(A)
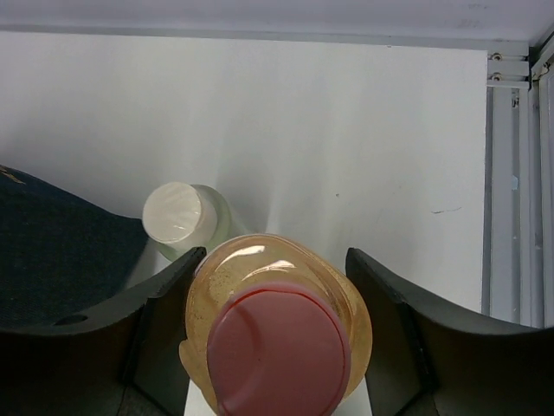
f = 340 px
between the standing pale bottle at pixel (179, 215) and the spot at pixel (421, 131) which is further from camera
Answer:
the spot at pixel (421, 131)
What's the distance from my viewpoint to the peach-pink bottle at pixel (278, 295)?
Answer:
4 in
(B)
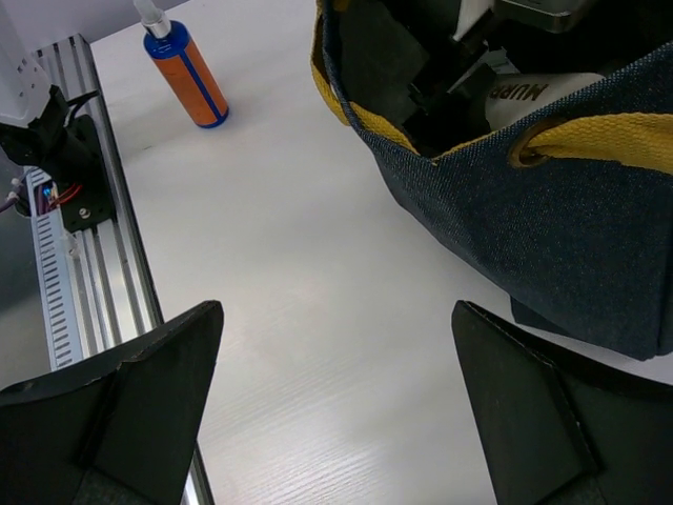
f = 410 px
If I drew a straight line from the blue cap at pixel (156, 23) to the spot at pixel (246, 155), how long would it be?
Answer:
7 in
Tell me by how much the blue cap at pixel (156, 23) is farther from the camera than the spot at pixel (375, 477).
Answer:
3 in
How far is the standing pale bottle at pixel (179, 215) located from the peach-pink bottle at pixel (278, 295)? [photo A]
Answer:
6 in
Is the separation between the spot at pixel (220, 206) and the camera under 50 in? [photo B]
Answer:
yes
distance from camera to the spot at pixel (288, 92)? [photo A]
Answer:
17 in
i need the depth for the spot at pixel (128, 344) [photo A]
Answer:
3 in
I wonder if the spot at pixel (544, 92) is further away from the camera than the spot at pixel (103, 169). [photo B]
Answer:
no
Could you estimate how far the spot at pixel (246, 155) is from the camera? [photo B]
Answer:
22 in
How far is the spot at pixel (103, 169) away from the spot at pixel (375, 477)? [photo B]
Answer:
21 in
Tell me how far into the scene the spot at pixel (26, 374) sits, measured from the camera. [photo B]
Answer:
19 in
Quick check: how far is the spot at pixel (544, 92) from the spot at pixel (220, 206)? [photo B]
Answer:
16 in
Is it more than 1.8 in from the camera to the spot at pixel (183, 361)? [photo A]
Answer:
yes
